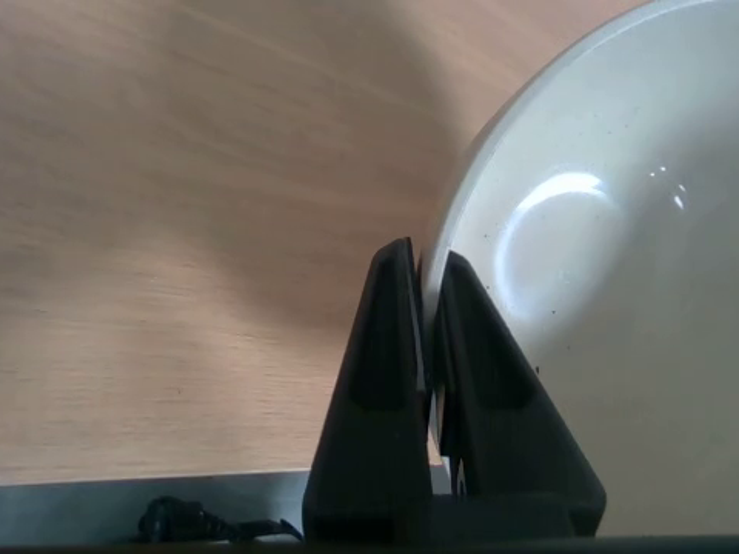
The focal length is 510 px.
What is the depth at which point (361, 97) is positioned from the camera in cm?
21.8

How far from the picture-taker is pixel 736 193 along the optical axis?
0.476ft

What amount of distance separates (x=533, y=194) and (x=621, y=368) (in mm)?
64

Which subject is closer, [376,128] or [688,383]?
[688,383]

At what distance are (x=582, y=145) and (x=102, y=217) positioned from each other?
0.463 ft

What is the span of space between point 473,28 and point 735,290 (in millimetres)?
195

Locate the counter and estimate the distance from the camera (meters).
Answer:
(123, 200), 0.156 meters

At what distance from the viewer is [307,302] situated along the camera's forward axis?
184mm

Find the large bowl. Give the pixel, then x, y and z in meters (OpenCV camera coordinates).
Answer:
(662, 263), at (0.095, -0.004, 0.158)

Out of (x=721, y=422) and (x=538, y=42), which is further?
(x=538, y=42)

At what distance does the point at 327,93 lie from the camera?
0.683ft

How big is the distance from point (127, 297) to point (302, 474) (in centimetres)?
8.1

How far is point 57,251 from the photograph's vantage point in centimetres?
14.3

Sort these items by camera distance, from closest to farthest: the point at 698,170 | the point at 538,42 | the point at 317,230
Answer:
the point at 698,170, the point at 317,230, the point at 538,42

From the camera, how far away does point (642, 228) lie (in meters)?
0.157

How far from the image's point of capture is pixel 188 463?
0.152m

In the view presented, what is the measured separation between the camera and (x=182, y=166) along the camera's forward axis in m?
0.168

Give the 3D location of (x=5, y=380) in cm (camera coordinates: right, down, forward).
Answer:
(-9.4, 2.7, 13.1)

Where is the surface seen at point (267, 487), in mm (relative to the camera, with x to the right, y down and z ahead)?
(-33, 69, 165)
